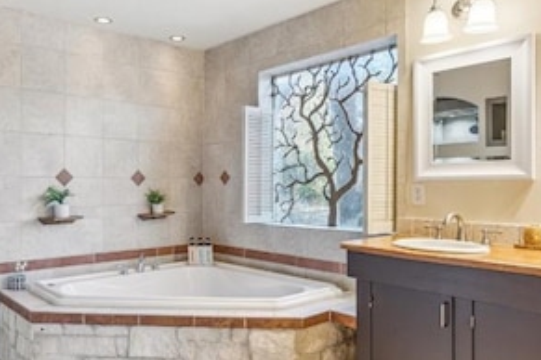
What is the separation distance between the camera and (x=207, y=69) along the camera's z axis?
4274 mm

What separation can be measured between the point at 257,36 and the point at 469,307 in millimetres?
2577

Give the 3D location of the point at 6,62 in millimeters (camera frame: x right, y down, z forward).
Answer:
(-1837, -816, 3108)

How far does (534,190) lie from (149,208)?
2.72 metres

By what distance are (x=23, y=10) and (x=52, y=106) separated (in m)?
0.69

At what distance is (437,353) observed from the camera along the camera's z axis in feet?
7.65

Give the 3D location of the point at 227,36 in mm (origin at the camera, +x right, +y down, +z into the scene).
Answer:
(-375, -1176, 3881)

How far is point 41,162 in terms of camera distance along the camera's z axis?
10.8 feet

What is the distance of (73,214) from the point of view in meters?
3.42

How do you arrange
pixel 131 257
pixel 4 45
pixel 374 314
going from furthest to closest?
pixel 131 257 > pixel 4 45 > pixel 374 314

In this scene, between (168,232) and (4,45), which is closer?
(4,45)

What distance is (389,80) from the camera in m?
3.23

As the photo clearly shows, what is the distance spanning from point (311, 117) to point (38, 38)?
211 centimetres

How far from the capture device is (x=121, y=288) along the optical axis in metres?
3.46

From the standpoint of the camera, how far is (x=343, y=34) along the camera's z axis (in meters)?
3.29

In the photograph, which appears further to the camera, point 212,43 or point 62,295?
point 212,43

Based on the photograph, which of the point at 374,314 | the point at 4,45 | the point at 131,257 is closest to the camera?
the point at 374,314

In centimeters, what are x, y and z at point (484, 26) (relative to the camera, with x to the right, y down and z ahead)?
(105, -77, 252)

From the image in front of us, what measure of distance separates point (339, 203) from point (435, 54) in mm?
1219

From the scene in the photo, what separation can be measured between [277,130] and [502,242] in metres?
1.93

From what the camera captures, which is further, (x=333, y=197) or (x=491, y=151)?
(x=333, y=197)

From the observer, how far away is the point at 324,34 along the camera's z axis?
134 inches

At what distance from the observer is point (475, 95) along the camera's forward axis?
2681 mm
